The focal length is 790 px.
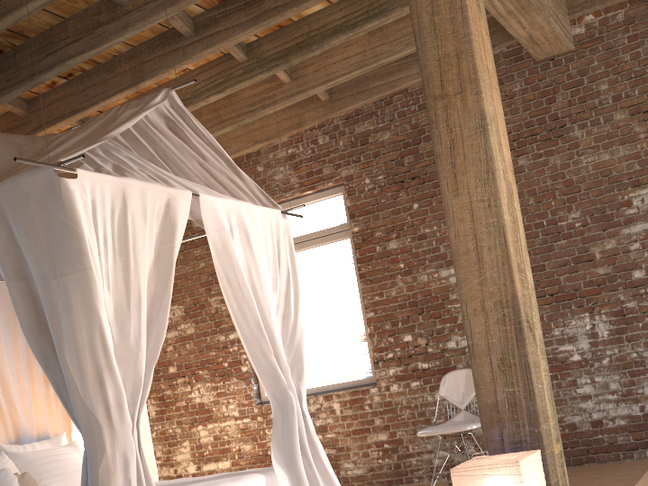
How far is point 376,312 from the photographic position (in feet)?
22.3

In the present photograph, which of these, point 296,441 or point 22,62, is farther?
point 22,62

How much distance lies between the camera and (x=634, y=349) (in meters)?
5.66

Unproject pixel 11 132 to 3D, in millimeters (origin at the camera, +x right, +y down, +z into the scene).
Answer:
(-2371, -820, 6518)

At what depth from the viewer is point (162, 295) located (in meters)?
4.08

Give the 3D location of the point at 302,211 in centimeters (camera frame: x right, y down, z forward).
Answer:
(-19, -28, 739)

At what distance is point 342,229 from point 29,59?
2788mm

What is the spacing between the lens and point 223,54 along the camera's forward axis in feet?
20.6

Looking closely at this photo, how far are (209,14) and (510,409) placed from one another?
137 inches

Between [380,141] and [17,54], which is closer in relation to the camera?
[17,54]

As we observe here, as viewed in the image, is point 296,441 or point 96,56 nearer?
point 296,441

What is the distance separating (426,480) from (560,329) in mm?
1701

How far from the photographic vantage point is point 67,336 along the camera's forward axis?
3670 millimetres

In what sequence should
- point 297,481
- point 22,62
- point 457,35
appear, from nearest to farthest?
1. point 457,35
2. point 297,481
3. point 22,62

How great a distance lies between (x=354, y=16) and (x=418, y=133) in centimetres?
135

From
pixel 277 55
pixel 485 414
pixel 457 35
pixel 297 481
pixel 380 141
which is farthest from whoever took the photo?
pixel 380 141

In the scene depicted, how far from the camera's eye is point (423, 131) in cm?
672

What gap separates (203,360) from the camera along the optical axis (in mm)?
7735

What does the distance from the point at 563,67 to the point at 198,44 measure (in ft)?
8.91

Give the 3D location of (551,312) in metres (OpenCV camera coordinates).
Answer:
(1.76, 0.53, 6.03)

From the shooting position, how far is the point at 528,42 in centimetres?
576

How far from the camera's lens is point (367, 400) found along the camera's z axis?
6.79m

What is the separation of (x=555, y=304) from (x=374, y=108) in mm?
2322
